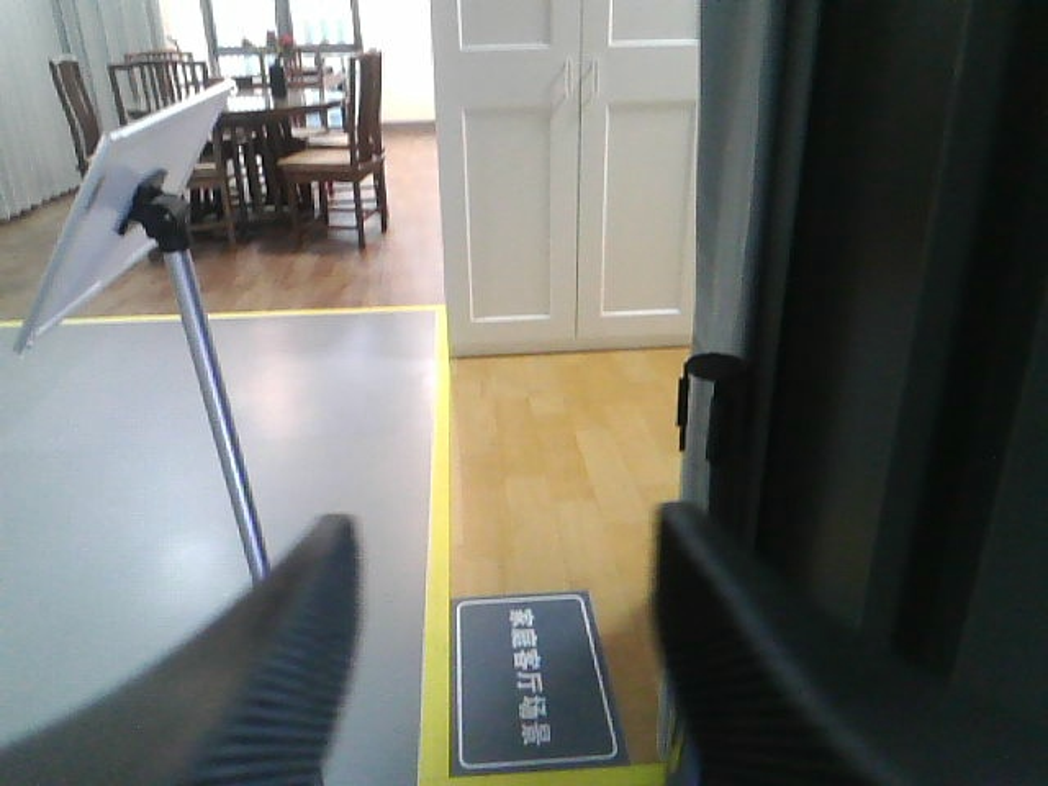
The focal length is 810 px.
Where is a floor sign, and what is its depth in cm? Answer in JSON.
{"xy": [536, 678], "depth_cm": 156.1}
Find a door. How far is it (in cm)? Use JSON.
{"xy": [639, 197], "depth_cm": 280.0}
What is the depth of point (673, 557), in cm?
11.0
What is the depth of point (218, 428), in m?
0.848
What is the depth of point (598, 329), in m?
2.991
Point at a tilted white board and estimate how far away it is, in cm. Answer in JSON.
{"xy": [115, 203], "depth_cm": 71.5}
